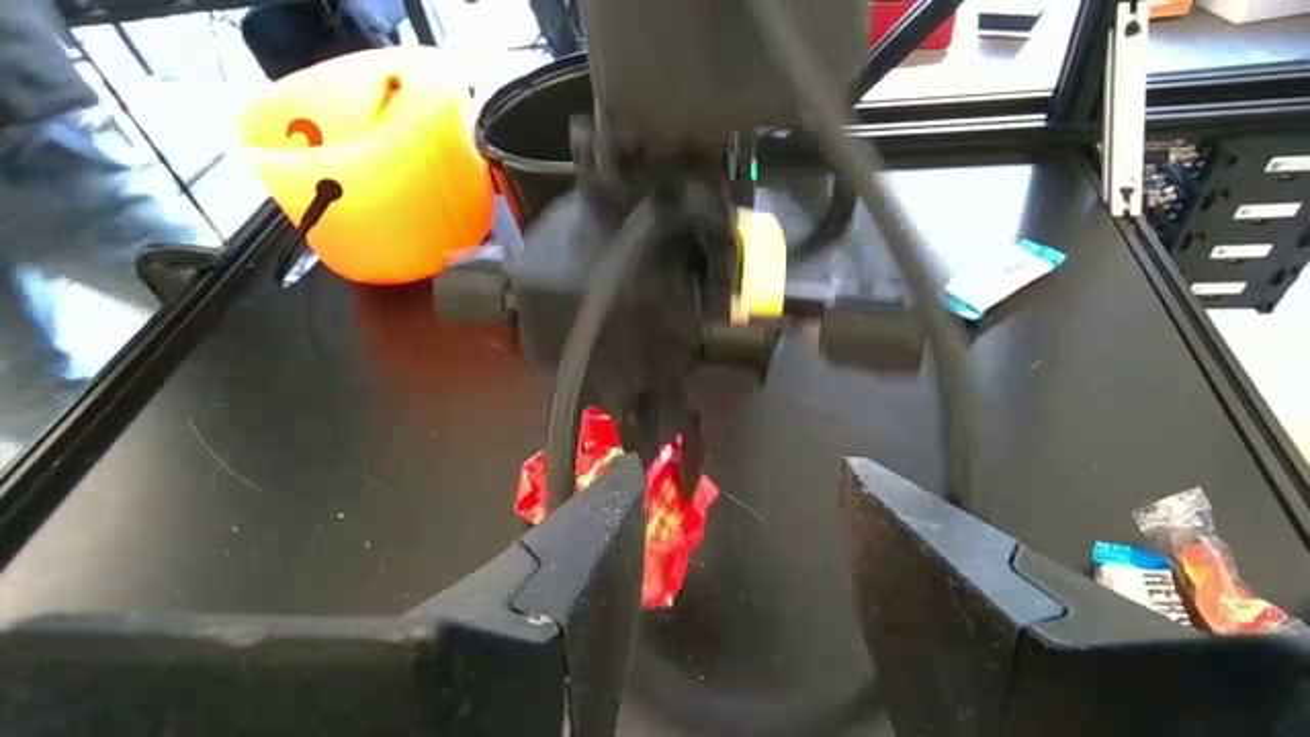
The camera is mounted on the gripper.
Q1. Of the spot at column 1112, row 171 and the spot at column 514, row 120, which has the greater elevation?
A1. The spot at column 514, row 120

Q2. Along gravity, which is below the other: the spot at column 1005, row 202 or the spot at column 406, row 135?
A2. The spot at column 1005, row 202

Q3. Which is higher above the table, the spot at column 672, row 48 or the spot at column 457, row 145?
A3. The spot at column 672, row 48

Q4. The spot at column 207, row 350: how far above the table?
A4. ~0 millimeters

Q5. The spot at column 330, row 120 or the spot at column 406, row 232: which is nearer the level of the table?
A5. The spot at column 406, row 232

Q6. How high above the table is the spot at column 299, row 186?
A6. ~109 millimeters

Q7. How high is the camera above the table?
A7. ~310 millimeters

